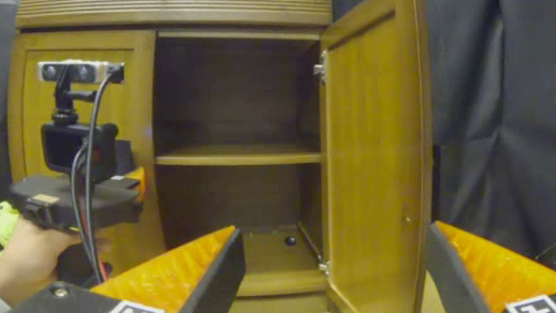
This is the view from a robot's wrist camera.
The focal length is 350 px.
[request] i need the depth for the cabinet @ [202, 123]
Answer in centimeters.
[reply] 85.6 centimeters
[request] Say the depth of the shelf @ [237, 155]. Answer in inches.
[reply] 22.6 inches
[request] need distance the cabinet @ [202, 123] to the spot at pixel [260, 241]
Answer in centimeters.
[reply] 36.6 centimeters
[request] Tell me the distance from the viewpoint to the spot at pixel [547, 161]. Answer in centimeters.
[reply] 81.5 centimeters
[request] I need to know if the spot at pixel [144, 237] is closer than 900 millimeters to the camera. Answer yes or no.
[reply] yes
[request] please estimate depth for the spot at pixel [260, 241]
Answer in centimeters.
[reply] 86.0 centimeters
